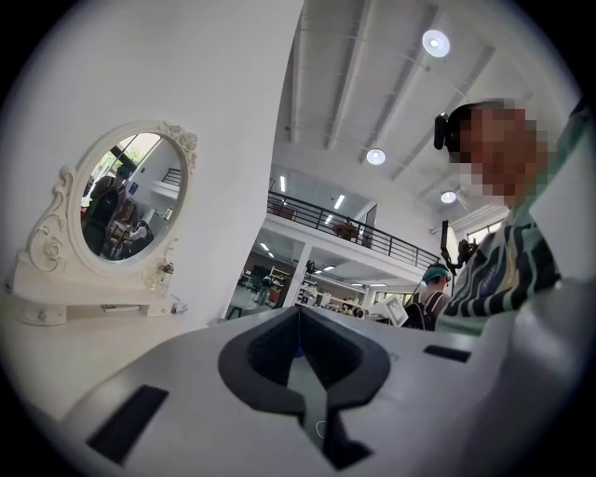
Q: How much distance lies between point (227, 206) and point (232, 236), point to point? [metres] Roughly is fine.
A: 0.37 m
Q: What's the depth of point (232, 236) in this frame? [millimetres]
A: 1373 mm
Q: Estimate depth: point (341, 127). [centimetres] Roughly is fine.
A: 406 cm
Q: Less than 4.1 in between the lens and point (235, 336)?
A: Yes
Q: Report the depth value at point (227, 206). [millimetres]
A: 1107 mm
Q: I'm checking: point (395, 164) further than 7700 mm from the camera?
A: No
